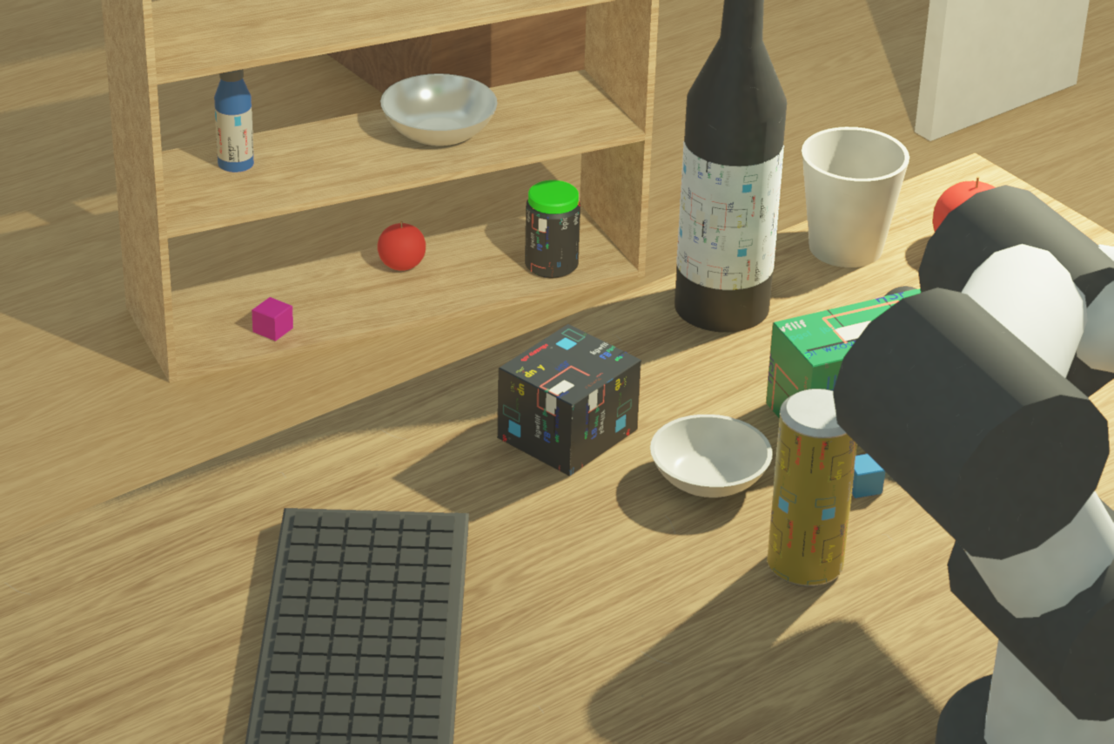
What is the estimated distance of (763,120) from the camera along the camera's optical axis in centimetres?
197.8

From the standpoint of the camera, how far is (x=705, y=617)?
179.4 centimetres

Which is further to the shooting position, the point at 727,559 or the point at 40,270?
the point at 40,270

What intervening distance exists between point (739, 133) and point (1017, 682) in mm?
548

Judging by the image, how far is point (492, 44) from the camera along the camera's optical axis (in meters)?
3.890

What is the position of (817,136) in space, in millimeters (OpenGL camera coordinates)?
(212, 192, -2160)

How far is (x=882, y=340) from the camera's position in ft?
4.768

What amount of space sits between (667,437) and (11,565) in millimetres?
475

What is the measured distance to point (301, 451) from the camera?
1.937 m

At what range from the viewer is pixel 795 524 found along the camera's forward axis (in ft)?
5.879

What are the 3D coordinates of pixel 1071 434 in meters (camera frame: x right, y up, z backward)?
(0.275, -0.033, -1.415)

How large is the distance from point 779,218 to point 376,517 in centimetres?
194.3

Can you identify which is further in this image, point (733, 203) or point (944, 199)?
point (944, 199)

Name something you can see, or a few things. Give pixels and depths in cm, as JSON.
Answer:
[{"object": "box", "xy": [568, 399], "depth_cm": 188.9}, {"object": "cup", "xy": [851, 192], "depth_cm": 211.0}]

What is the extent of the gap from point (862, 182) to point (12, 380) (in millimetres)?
1562

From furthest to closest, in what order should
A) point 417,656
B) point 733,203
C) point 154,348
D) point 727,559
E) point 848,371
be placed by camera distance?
point 154,348 > point 733,203 > point 727,559 > point 417,656 > point 848,371

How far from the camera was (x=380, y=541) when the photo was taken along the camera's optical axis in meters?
1.826

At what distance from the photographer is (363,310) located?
3.481 meters
